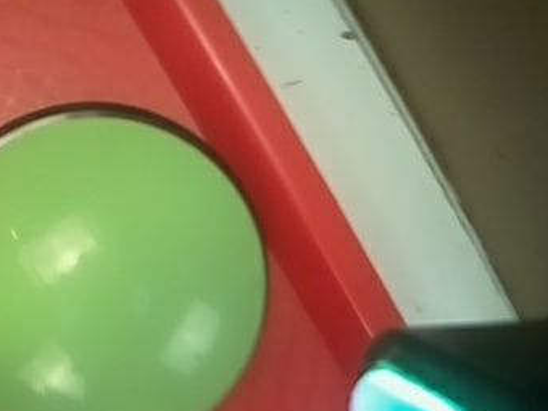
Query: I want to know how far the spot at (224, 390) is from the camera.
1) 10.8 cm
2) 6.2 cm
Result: 1
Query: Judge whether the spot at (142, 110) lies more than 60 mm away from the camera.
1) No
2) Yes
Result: 2
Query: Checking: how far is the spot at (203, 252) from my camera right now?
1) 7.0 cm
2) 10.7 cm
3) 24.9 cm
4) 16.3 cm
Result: 2
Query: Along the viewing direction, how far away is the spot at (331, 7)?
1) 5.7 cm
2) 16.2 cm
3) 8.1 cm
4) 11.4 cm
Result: 2
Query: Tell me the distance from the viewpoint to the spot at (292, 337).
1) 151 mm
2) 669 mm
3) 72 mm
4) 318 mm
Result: 1
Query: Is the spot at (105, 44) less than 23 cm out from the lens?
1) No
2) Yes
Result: 2
